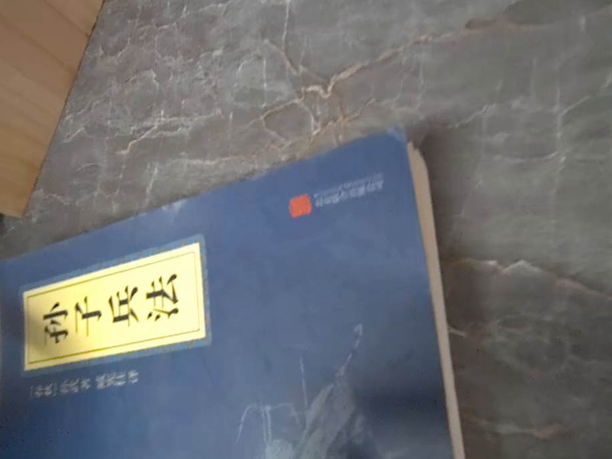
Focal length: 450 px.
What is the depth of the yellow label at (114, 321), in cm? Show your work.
Physical size ~ 3.1 cm
Endpoints: (105, 268), (121, 354)
Size in the image = sqrt((121 - 105)**2 + (354 - 268)**2) = 87 px
Depth = focal length * physical size / size in the image = 450 * 3.1 / 87 = 16.0 cm
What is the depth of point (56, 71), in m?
0.240
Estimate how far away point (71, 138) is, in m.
0.236
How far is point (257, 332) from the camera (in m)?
0.140
